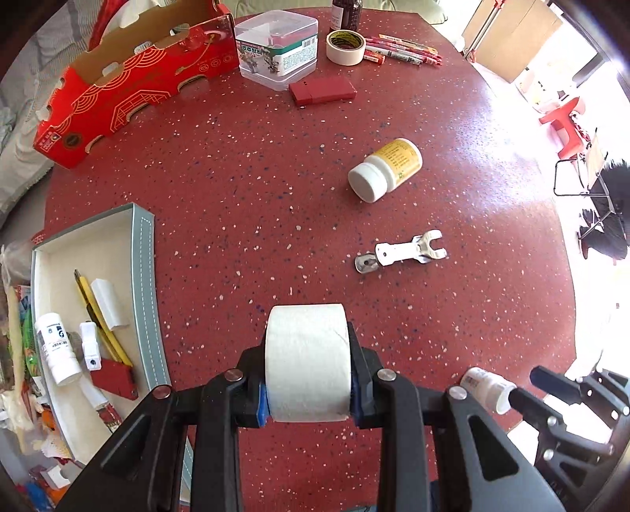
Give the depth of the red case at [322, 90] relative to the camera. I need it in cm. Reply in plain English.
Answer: Measured from the camera, the red case at [322, 90] is 20.6 cm away.
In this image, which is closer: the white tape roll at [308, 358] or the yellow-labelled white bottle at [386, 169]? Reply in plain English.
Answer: When the white tape roll at [308, 358] and the yellow-labelled white bottle at [386, 169] are compared by distance to the camera, the closer is the white tape roll.
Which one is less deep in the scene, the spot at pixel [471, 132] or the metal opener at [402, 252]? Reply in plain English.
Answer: Of the spot at pixel [471, 132] and the metal opener at [402, 252], the lower depth value goes to the metal opener at [402, 252].
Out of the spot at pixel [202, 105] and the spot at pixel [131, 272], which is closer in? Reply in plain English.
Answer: Weighing the spot at pixel [202, 105] against the spot at pixel [131, 272] for camera distance, the nearer is the spot at pixel [131, 272].
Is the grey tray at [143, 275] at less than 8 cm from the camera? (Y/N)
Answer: N
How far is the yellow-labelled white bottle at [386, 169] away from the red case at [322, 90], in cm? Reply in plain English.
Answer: Measured in 3D, the distance from the yellow-labelled white bottle at [386, 169] to the red case at [322, 90] is 12.7 cm.
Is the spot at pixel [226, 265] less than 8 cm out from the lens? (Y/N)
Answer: N
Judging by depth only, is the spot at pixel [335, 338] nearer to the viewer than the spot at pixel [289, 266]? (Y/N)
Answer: Y
